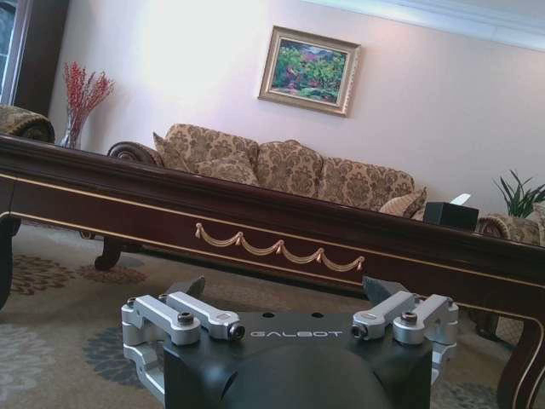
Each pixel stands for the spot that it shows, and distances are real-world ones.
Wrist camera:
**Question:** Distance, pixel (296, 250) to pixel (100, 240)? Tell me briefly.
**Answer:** Pixel (296, 250) and pixel (100, 240) sit about 174 centimeters from each other.

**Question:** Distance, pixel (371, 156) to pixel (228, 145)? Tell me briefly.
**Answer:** Pixel (371, 156) and pixel (228, 145) sit about 126 centimeters from each other.

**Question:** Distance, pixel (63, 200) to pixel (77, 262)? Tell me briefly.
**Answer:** Pixel (63, 200) and pixel (77, 262) sit about 87 centimeters from each other.

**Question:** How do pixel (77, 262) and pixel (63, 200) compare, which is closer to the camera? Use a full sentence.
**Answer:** Measured from the camera, the closer of pixel (77, 262) and pixel (63, 200) is pixel (63, 200).

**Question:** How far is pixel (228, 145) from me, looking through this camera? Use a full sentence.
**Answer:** From where the picture was taken, pixel (228, 145) is about 264 centimeters away.

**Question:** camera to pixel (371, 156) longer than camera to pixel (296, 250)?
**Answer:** Yes.

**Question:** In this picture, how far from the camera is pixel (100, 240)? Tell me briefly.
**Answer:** Along the camera's viewing axis, pixel (100, 240) is 216 centimeters out.

